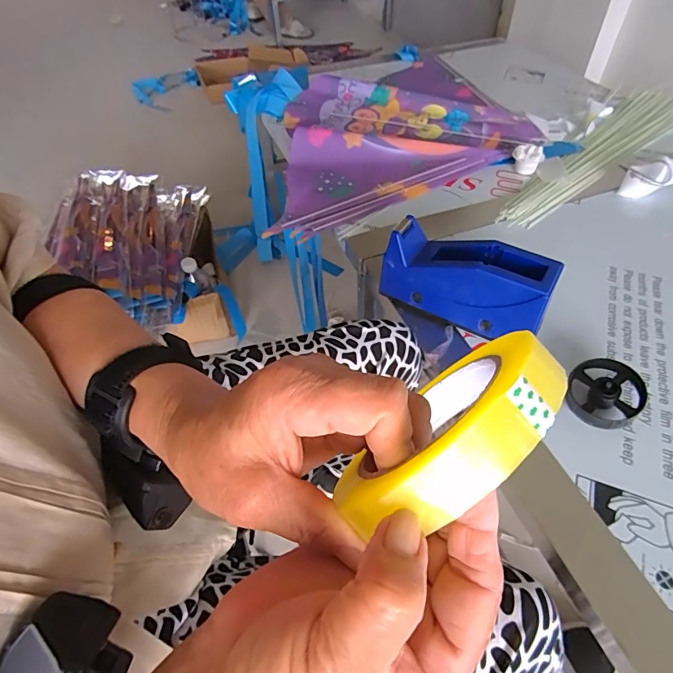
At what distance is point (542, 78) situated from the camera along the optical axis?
3.404ft

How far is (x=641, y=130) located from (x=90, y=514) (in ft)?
3.510

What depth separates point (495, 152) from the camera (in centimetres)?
79.4

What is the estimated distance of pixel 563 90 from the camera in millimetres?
996

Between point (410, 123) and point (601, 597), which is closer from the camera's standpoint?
point (601, 597)

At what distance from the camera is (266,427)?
6.66 inches

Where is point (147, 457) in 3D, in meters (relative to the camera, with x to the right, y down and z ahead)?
(-0.104, 0.067, 0.251)

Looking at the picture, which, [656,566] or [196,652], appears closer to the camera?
[196,652]

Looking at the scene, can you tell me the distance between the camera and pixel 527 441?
0.467ft

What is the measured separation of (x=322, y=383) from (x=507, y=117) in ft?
3.045

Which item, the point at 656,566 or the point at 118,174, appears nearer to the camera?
the point at 656,566

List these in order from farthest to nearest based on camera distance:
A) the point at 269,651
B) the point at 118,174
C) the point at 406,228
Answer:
the point at 118,174 → the point at 406,228 → the point at 269,651

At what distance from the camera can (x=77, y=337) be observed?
0.257m

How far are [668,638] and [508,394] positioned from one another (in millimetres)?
351

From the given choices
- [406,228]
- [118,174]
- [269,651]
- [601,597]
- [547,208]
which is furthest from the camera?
[118,174]

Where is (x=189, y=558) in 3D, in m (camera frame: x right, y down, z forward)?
(-0.095, 0.145, 0.293)

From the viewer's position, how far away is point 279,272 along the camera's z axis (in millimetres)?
1345

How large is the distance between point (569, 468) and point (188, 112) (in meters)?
2.230

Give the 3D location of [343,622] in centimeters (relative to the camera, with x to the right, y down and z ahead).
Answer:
(0.2, 8.3, 12.9)

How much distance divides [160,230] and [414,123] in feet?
2.066

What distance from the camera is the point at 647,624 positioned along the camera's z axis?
34.0 centimetres

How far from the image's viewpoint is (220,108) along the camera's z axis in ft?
6.816

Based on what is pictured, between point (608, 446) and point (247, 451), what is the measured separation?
1.371 ft
